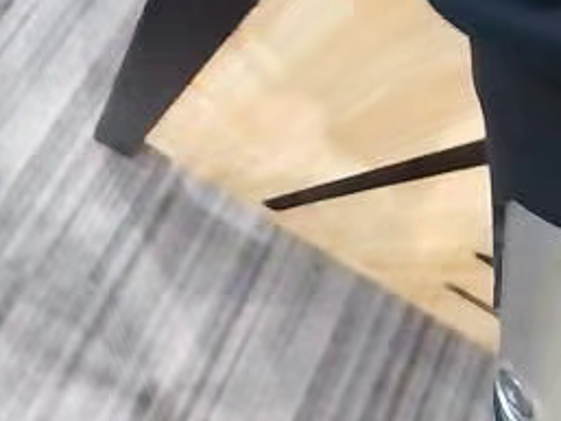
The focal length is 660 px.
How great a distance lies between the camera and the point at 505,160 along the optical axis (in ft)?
0.282

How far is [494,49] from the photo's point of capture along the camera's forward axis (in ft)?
0.232

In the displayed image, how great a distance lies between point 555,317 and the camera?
10.2 centimetres

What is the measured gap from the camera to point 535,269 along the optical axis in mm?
97

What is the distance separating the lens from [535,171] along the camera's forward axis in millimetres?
82
